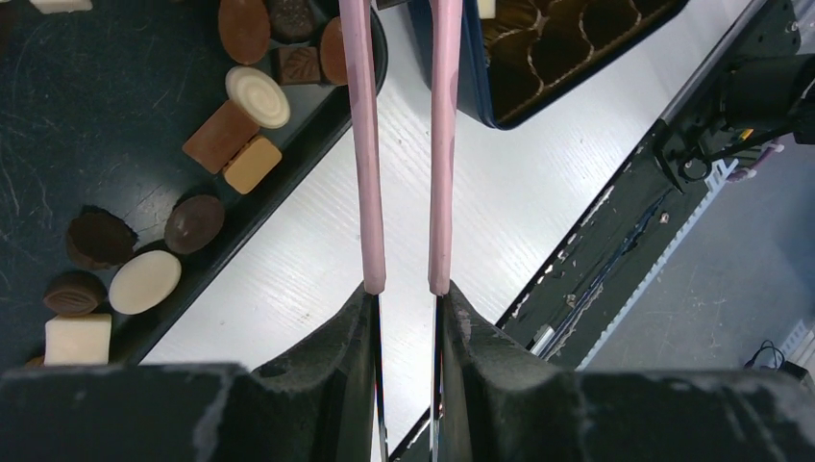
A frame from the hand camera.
the tan square at [259, 156] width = 2 centimeters
length of the tan square at [259, 156] = 3 centimeters
longest extent of the chocolate at [196, 217] = 4 centimeters
the chocolate at [196, 217] observed depth = 22 centimeters
